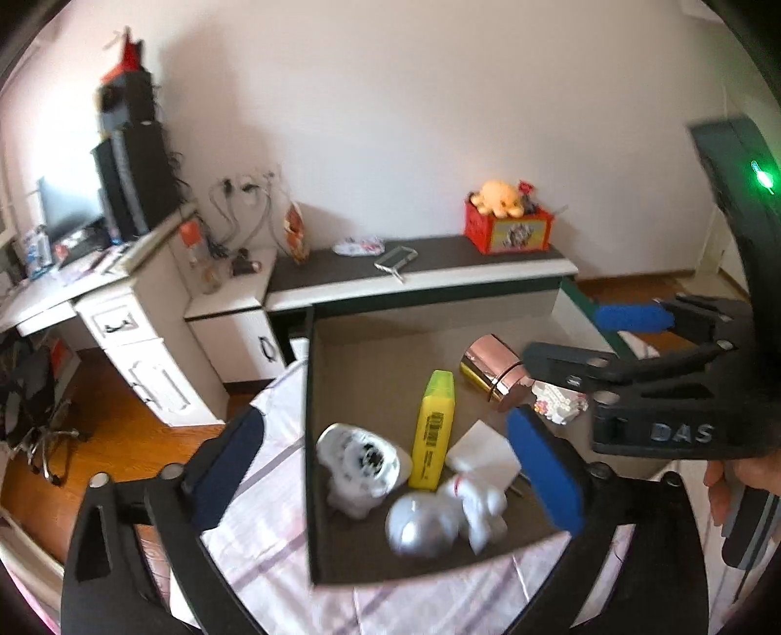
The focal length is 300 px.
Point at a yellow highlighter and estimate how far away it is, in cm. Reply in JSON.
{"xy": [435, 419], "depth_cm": 21.9}
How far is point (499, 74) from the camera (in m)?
0.827
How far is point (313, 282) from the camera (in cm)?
100.3
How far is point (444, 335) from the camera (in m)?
0.309
